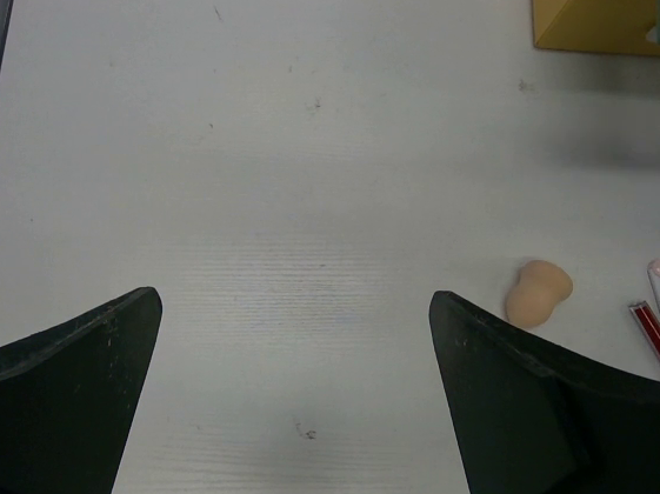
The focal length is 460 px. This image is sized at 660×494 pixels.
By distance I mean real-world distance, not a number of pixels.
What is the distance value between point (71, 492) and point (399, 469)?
29.2 cm

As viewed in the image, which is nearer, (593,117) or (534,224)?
(534,224)

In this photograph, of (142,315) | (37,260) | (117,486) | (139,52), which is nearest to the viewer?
(142,315)

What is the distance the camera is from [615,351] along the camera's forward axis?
37.1cm

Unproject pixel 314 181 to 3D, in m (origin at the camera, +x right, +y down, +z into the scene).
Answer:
(-0.013, -0.055, 0.388)

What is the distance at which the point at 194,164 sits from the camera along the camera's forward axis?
386mm

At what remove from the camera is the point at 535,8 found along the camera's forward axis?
42.9cm

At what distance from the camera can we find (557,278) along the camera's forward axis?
13.85 inches

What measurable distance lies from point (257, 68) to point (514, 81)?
23.4 centimetres

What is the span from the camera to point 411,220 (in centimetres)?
38.5

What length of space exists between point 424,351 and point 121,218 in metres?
0.27

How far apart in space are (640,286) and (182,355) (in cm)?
37.4

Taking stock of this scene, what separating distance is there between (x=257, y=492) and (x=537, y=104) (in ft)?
1.31

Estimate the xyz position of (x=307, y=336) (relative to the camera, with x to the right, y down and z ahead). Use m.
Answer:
(-0.018, 0.070, 0.359)

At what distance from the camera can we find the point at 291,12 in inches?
16.76

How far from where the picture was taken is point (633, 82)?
428 mm

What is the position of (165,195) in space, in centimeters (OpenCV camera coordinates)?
(-13.7, -4.3, 37.8)

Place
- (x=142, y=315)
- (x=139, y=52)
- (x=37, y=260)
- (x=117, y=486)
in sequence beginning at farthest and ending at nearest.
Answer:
(x=139, y=52) → (x=37, y=260) → (x=117, y=486) → (x=142, y=315)

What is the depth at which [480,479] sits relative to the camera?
108 millimetres

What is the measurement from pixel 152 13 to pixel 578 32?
1.252 ft

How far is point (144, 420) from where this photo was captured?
0.34m

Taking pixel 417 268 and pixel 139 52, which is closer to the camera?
pixel 417 268

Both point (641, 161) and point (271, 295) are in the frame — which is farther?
point (641, 161)
